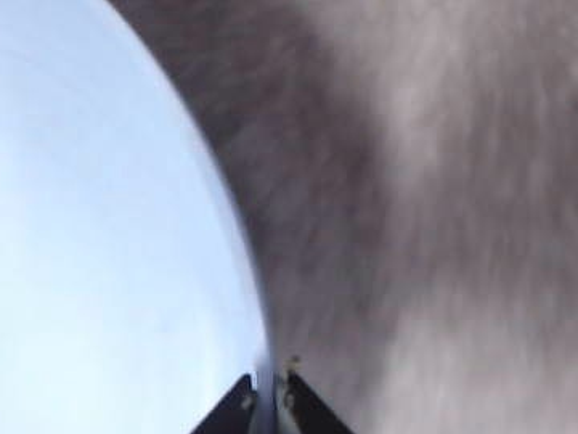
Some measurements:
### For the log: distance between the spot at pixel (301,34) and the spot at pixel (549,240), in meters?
0.066 m

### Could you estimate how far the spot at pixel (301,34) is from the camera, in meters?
0.155 m

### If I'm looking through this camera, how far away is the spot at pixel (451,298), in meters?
0.151 m

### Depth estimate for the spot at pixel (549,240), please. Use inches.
5.6 in

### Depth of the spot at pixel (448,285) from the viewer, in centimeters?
15.1 cm

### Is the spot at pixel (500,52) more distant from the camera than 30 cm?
no

